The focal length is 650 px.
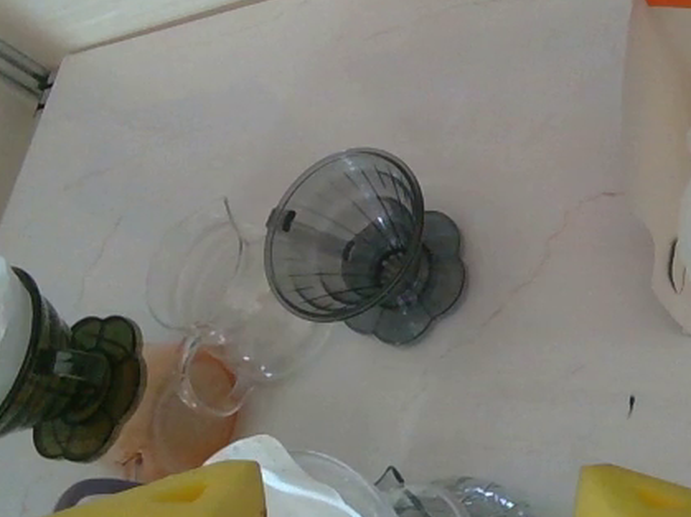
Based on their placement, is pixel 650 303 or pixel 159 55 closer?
pixel 650 303

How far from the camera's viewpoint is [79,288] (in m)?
0.63

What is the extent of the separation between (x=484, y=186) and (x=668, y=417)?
0.605 feet

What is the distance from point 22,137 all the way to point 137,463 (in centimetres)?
60.0

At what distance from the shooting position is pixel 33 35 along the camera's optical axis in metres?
0.80

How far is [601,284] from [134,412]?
11.29 inches

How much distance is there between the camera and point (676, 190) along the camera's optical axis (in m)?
0.27

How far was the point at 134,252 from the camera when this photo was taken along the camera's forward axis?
60.4 centimetres

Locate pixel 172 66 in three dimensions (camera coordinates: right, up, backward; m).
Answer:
(-0.175, 0.196, -0.681)

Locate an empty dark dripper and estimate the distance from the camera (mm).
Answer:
[357, 237], 421 mm

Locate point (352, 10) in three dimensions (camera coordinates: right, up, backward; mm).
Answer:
(7, 213, -559)

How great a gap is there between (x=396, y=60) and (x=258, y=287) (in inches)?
8.18

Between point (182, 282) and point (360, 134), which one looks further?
point (182, 282)

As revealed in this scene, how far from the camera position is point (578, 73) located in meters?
0.41

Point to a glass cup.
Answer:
(215, 303)

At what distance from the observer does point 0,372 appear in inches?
13.19

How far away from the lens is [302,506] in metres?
0.20

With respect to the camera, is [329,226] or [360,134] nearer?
[329,226]

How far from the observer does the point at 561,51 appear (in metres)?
0.43
